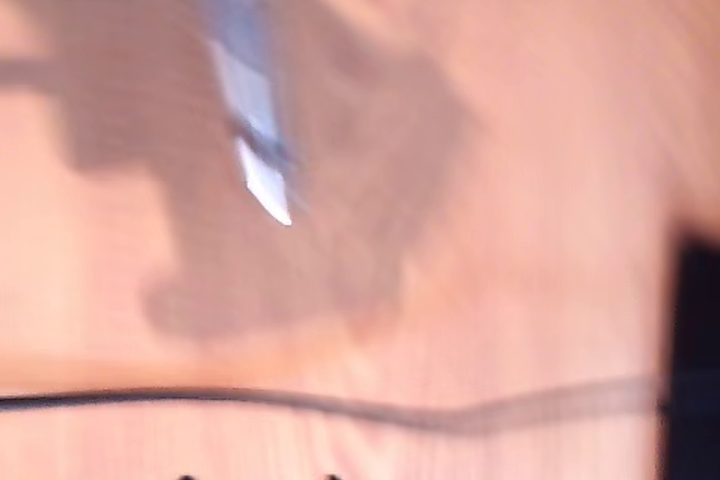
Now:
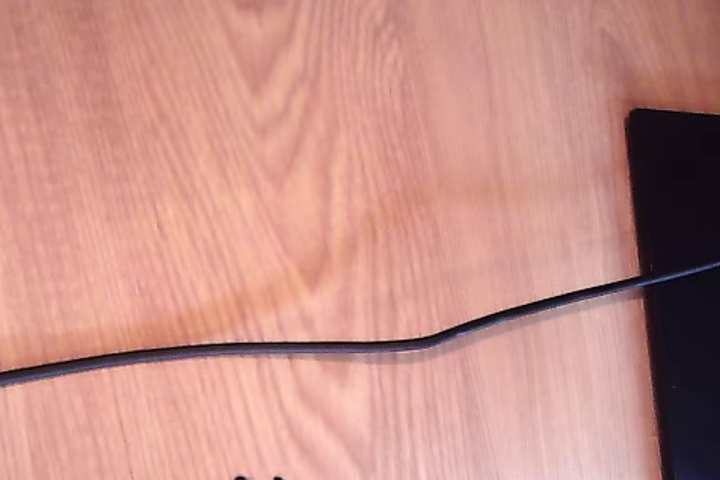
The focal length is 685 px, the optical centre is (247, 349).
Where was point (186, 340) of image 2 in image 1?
[232, 384]
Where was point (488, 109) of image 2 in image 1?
[549, 204]
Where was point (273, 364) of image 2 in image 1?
[310, 420]
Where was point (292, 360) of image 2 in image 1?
[328, 419]
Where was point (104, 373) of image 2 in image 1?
[149, 406]
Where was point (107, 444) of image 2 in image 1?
[141, 476]
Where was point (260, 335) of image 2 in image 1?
[301, 387]
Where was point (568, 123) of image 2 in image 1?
[620, 229]
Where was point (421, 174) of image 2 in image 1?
[478, 257]
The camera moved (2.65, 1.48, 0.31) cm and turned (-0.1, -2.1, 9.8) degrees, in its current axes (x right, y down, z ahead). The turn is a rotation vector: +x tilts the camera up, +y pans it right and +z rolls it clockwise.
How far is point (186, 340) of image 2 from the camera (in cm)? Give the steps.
Same point in image 1: (232, 384)
Lens distortion: small
With the camera's turn undone = (232, 384) rotated by (0.1, 2.1, -9.8) degrees = (263, 383)
Shift in x = 263 - 186 = 77 px
Pixels from centre = 263 - 247 = 16 px
Depth = (focal length × move right - pixels from centre × move ahead) / shift = (685 × 2.65 - 16 × 0.31) / 77 = (1815.25 - 4.96) / 77 = 1810.29 / 77 = 23.5 cm
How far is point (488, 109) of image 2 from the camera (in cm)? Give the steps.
Same point in image 1: (549, 204)
Lens distortion: small
With the camera's turn undone = (549, 204) rotated by (0.1, 2.1, -9.8) degrees = (550, 148)
Shift in x = 550 - 488 = 62 px
Pixels from centre = 550 - 247 = 303 px
Depth = (focal length × move right - pixels from centre × move ahead) / shift = (685 × 2.65 - 303 × 0.31) / 62 = (1815.25 - 93.93) / 62 = 1721.32 / 62 = 27.8 cm
